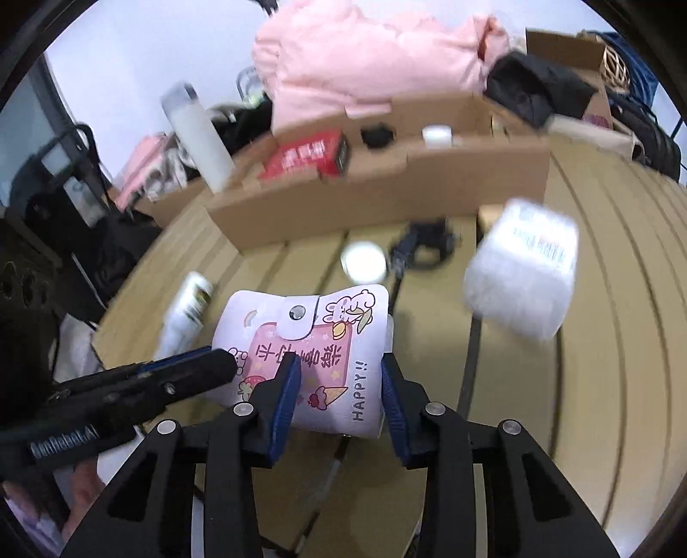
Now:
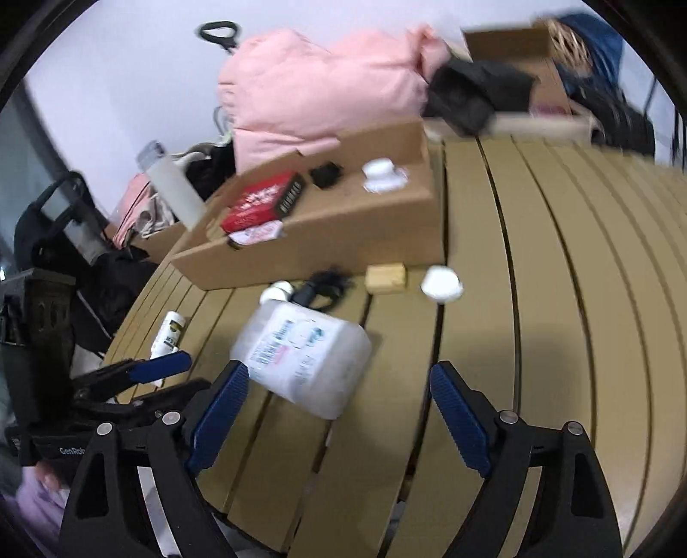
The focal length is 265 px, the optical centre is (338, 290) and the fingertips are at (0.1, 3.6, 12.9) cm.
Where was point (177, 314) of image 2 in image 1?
[202, 279]
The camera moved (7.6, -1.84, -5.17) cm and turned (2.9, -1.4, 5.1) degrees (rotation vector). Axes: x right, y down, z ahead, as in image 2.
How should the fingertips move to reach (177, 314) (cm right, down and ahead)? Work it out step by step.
In image 1: (202, 279)
Lens distortion: too large to triangulate
Depth ≈ 28.5 cm
Right of the camera ≈ -20.2 cm
Down from the camera ≈ 3.0 cm
From the fingertips = (right, down, depth) − fingertips = (-20.2, 3.0, 28.5) − (0.1, 3.6, 12.9) = (-20.3, -0.6, 15.6) cm
Would the fingertips close on that exact spot? no
